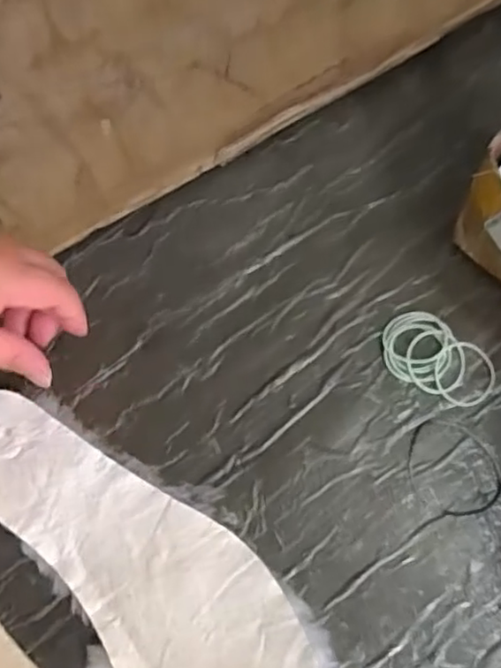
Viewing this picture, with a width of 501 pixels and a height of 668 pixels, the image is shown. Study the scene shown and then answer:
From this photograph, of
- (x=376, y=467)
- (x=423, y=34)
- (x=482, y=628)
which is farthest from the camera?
(x=423, y=34)

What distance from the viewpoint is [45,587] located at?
37.7cm

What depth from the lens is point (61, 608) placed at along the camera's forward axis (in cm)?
37.1

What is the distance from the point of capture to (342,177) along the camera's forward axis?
486 mm

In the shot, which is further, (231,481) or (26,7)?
(26,7)

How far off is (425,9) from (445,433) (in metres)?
0.324

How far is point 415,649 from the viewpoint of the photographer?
353 mm

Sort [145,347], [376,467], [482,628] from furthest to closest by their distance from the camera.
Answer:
[145,347]
[376,467]
[482,628]

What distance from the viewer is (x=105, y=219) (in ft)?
1.505

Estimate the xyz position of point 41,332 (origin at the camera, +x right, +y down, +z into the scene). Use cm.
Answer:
(-12.9, 0.0, 40.4)

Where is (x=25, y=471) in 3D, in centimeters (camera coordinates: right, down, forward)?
(-13.6, 8.4, 38.8)

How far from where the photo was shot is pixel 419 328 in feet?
1.414

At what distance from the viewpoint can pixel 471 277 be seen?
1.461 ft

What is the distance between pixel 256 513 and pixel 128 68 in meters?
0.345

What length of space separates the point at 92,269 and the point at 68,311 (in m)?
0.094

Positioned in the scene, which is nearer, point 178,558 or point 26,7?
point 178,558

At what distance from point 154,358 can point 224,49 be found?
0.252 metres

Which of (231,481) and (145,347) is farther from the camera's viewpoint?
(145,347)

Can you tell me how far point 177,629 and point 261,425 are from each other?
13.3 cm

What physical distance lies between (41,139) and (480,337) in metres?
0.346

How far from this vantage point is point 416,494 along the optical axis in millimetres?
391

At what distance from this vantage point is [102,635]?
1.140 feet

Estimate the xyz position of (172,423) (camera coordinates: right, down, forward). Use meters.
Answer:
(-0.050, 0.059, 0.417)
